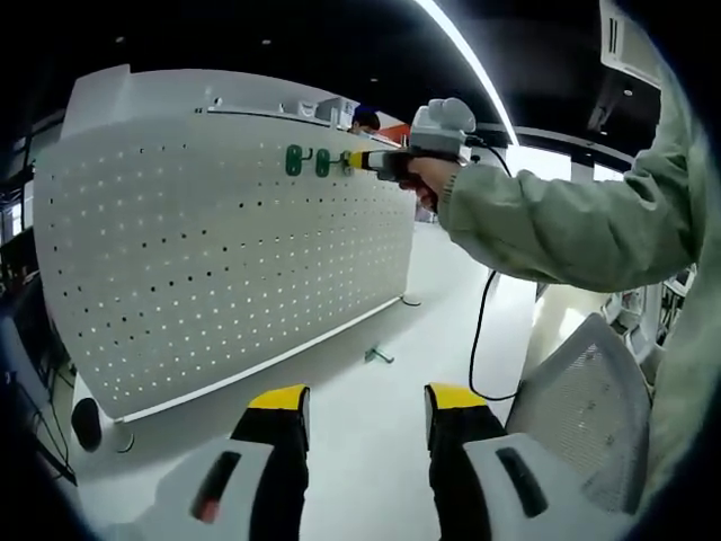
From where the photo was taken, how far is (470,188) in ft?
0.70

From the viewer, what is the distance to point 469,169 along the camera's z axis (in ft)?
0.72

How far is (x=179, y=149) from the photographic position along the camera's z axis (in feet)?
0.56

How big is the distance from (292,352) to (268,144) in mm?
329

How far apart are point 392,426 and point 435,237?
142.0 cm

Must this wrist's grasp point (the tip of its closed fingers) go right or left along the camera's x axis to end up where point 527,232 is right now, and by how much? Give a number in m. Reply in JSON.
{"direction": "right", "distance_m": 0.166}

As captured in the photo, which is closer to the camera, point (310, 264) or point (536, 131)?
point (310, 264)

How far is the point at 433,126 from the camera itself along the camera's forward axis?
23.1cm

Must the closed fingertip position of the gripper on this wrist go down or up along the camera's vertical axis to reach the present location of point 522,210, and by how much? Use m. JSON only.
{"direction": "up", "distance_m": 0.115}

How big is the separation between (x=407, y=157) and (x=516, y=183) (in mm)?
131

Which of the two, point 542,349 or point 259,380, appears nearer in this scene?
point 259,380

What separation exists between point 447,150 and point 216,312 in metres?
0.35

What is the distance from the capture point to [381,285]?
1.789ft

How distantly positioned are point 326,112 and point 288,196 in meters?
2.93

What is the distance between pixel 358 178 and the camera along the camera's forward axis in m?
0.39

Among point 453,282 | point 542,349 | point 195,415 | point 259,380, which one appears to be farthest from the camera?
point 542,349

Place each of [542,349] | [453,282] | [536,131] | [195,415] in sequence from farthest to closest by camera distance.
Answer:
[536,131] → [542,349] → [453,282] → [195,415]

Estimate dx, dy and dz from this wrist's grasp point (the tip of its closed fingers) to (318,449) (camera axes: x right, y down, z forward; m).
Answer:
(-0.052, 0.156, 0.102)

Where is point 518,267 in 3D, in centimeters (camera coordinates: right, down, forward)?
(16.7, -0.8, 22.0)

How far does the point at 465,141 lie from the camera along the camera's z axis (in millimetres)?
232

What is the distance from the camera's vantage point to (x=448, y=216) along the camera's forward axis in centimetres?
23.7

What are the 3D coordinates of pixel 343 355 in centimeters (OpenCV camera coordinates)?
(-3.7, 14.0, 40.2)

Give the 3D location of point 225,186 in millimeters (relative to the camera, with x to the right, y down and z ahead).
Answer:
(-162, -104, 232)

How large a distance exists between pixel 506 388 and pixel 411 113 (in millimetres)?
5033

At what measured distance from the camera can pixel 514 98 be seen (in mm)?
2565

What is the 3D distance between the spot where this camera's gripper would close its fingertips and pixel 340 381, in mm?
248

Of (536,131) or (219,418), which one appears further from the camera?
(536,131)
